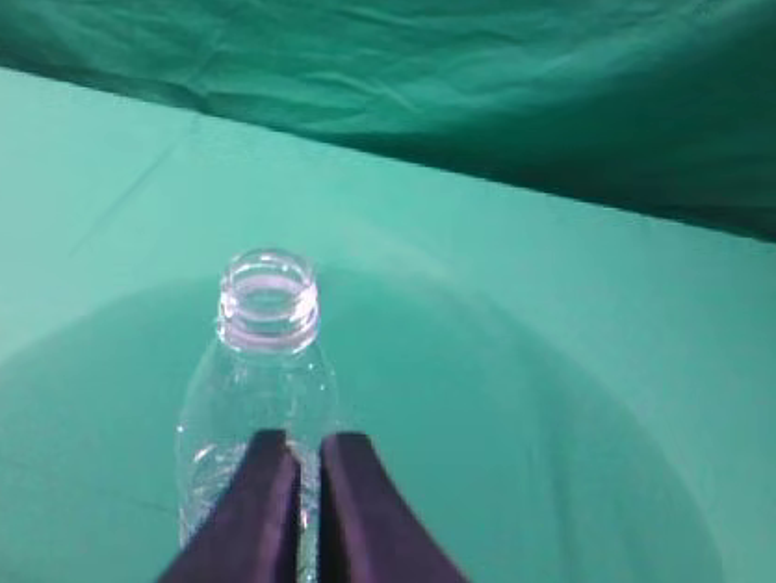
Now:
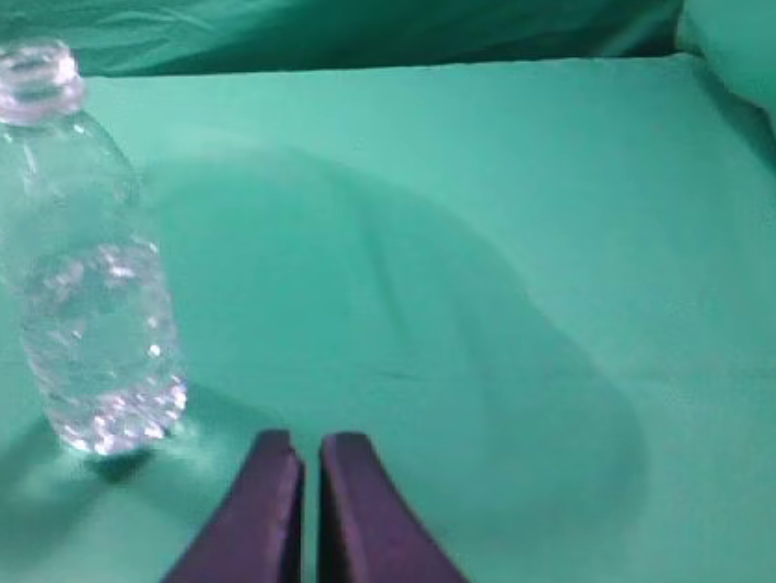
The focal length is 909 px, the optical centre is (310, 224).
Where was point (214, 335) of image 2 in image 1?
hidden
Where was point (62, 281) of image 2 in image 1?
hidden
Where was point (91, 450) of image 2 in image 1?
out of view
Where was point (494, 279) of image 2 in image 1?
[689, 546]
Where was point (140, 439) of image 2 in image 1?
out of view
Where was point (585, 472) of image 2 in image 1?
out of view
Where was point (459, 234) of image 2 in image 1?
[655, 467]
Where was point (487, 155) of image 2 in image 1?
[699, 361]
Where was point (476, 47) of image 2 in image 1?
[700, 199]
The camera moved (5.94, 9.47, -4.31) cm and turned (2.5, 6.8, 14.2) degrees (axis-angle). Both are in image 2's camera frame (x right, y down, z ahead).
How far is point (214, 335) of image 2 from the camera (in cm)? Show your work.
Match in image 1: hidden, so can't triangulate
Depth by eye ≈ 45.7 cm
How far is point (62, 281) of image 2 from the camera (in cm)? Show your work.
Match in image 1: hidden, so can't triangulate
Depth by eye ≈ 33.6 cm
